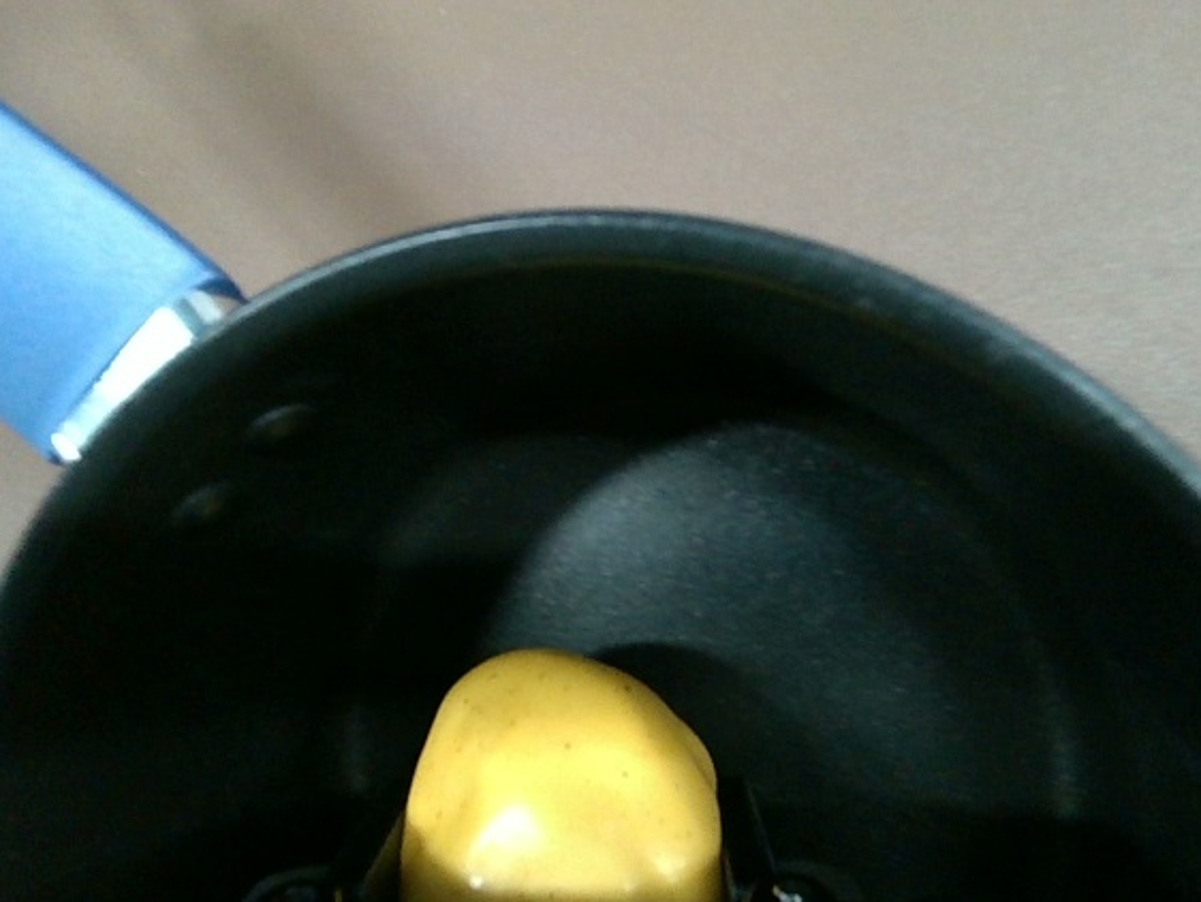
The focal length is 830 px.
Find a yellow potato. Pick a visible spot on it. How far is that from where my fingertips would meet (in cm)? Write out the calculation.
Where the fingertips would meet: pixel (566, 817), depth: about 16.4 cm
Yellow potato: pixel (560, 838), depth: about 11.8 cm
Ahead = object depth - fingertip depth = 11.8 - 16.4 = -4.6 cm
Right of the fingertips: about 0.2 cm
Down from the fingertips: about -1.4 cm
Total distance = sqrt(ahead^2 + right^2 + down^2) = sqrt((-4.6)^2 + 0.2^2 + (-1.4)^2) = 4.8 cm
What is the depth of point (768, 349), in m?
0.111
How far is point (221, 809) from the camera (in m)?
0.146
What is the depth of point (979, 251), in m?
0.149
